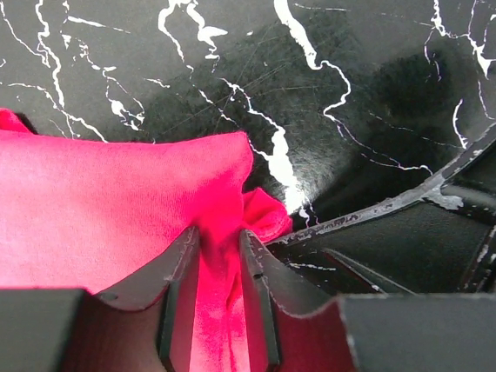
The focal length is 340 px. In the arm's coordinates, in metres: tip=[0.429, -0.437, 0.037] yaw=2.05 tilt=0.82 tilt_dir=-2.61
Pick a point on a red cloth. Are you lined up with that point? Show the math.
Red cloth: pixel (45, 210)
Where the gripper would land if lowered vertically: (219, 240)
Error right in the image ≈ -0.076 m
Error up in the image ≈ 0.012 m
Image right, in the arm's axes = (cos(yaw), sin(yaw)) = (cos(2.05), sin(2.05)) = (-0.461, 0.887)
Image up, in the arm's axes = (-sin(yaw), cos(yaw)) = (-0.887, -0.461)
Move = error right * image right + error up * image up = -0.076 * (-0.461, 0.887) + 0.012 * (-0.887, -0.461) = (0.024, -0.073) m
New position = tip + move = (0.429, -0.437) + (0.024, -0.073) = (0.453, -0.510) m
Length of the move = sqrt(0.024^2 + (-0.073)^2) = 0.077 m
Lined up (within 0.02 m)? 0.077 >= 0.02, so no
